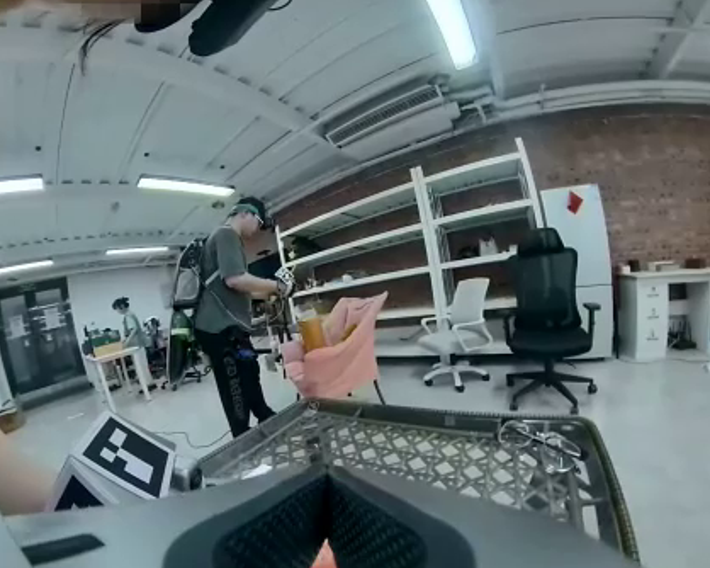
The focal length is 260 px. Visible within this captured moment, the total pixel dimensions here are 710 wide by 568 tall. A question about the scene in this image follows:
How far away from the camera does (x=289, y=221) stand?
3.590 metres

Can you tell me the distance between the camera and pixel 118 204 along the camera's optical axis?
2.369m

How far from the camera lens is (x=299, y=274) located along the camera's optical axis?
3.334 metres

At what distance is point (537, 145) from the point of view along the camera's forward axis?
6.783ft

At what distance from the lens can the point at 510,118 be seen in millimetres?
2070

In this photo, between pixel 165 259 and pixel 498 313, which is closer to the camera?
pixel 498 313

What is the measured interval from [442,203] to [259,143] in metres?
1.958

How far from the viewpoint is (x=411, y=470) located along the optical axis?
0.968 ft

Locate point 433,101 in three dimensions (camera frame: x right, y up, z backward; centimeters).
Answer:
(67.5, 157.1, -197.7)

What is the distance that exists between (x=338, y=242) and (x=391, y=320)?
1.149 meters

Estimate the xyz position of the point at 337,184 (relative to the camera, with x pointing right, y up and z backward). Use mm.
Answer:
(-211, 1245, -3157)

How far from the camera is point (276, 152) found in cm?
252.5

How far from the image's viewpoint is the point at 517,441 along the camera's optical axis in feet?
0.977

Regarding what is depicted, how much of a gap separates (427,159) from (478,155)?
1.696ft

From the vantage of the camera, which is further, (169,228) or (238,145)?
(169,228)

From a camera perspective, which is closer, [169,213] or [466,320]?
[466,320]

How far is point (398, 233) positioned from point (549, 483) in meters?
2.214

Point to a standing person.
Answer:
[235, 306]
